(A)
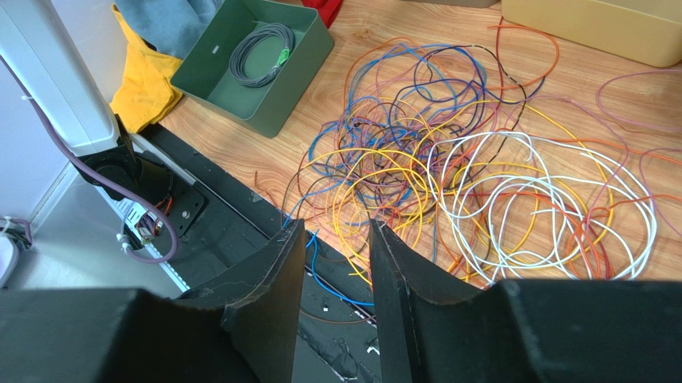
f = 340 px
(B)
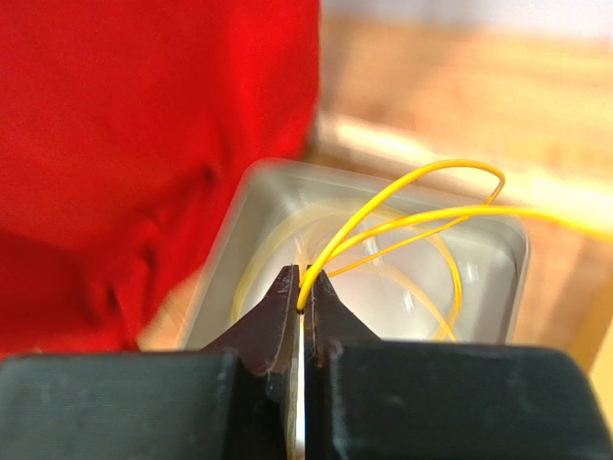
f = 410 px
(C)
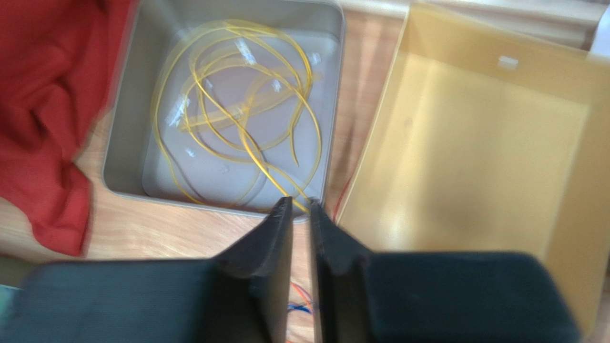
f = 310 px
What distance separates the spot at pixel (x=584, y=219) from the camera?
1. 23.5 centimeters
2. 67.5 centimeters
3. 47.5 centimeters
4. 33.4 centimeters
1
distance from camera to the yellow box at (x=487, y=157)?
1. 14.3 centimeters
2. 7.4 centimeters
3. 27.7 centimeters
3
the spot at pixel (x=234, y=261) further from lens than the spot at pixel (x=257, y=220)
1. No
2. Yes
1
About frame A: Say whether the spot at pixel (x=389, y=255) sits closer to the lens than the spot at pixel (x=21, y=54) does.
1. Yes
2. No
1
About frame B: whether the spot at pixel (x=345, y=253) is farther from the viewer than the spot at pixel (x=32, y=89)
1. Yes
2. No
1
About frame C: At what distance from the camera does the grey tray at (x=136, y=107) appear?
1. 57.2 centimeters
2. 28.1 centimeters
2
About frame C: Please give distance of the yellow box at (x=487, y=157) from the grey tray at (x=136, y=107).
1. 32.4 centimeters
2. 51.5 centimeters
1
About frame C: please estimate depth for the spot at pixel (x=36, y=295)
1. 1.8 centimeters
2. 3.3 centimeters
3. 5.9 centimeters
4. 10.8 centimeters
2
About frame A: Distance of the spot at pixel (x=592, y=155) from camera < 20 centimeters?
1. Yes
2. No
2
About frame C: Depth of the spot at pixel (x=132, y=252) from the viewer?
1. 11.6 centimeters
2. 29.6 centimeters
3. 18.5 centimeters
2
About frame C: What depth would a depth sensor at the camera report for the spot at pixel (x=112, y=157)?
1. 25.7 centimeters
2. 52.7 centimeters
1
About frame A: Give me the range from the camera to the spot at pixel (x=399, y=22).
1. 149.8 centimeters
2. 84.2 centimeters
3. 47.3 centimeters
3
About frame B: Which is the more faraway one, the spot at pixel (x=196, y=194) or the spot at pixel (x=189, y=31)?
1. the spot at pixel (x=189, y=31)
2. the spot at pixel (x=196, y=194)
2
